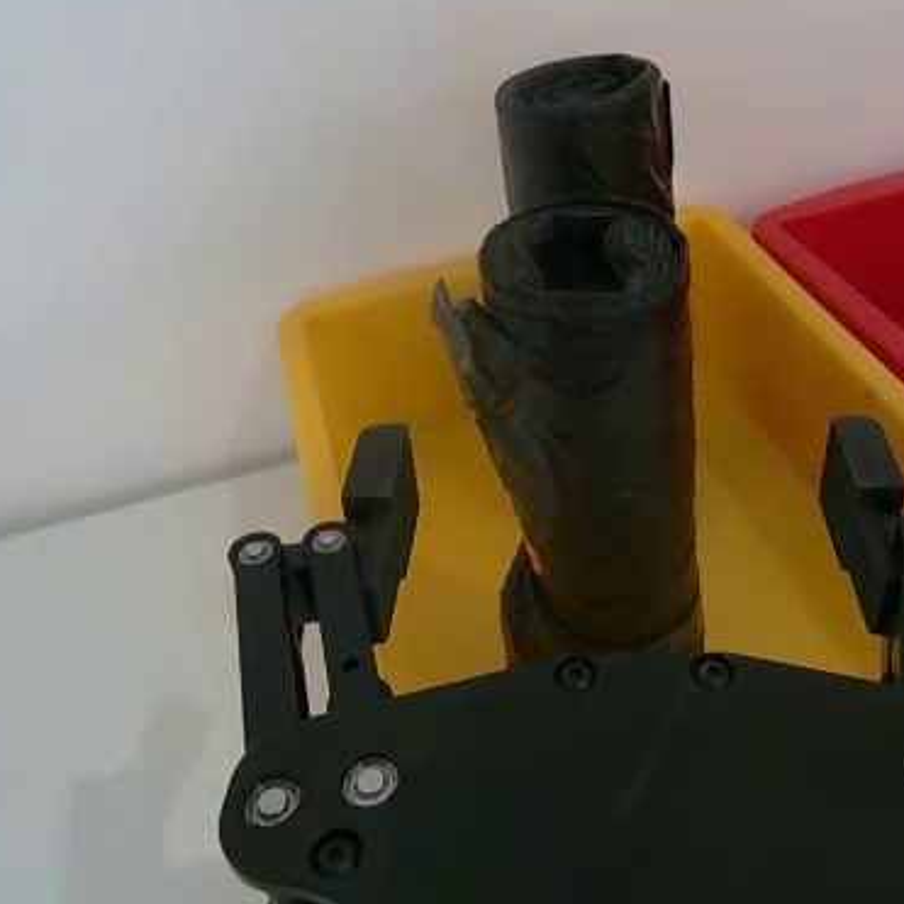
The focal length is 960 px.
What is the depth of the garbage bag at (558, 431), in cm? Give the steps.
Physical size ≈ 4.3 cm
Endpoints: (482, 434), (692, 427)
Size in the image = √((692 - 482)² + (434 - 427)²) = 210 px
Depth = focal length · physical size / size in the image = 960 · 4.3 / 210 = 19.7 cm
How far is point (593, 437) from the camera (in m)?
0.184
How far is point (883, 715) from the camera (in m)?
0.112
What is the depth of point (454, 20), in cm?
31.3
